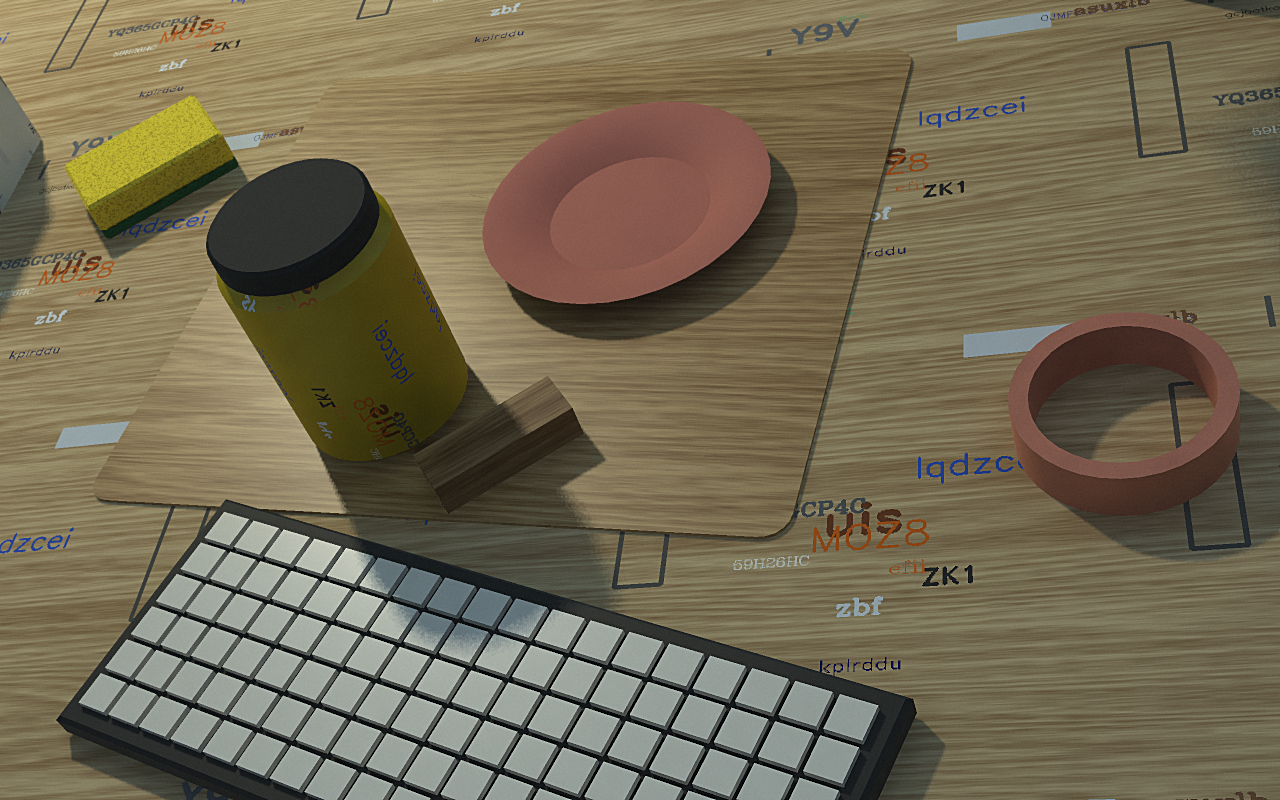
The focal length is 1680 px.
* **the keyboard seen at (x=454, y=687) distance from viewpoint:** 0.694 m
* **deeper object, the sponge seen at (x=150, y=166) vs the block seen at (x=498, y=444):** the sponge
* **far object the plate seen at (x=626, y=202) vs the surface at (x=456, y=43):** the surface at (x=456, y=43)
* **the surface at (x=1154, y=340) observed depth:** 0.719 m
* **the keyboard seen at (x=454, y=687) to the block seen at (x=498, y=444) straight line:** 0.129 m
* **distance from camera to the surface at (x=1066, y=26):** 0.906 m
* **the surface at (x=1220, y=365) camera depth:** 0.691 m
